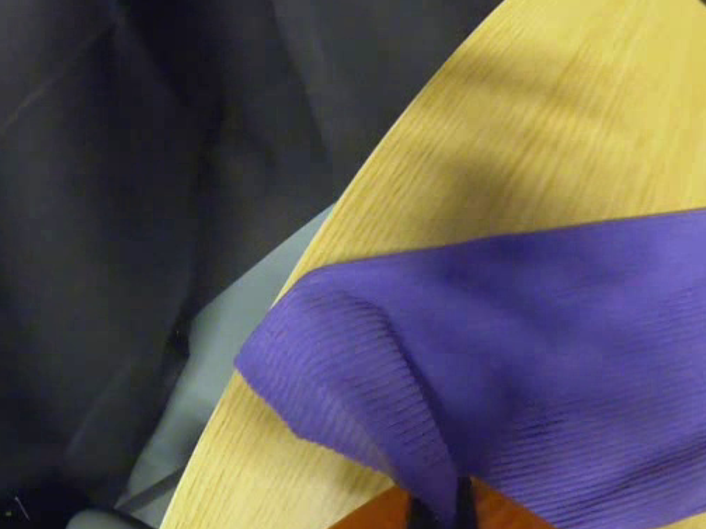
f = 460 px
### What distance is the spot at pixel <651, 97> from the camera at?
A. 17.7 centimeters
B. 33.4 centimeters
A.

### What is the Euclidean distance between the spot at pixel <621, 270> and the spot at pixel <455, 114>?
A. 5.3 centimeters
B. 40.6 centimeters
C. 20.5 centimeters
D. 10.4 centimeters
D.

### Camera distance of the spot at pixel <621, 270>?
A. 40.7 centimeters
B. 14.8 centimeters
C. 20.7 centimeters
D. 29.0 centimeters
B.

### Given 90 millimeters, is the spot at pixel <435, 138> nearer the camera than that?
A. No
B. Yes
A.

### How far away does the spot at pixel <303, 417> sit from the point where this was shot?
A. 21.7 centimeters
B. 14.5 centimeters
B.

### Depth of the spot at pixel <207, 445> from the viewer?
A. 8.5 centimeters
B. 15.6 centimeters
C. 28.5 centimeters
B.

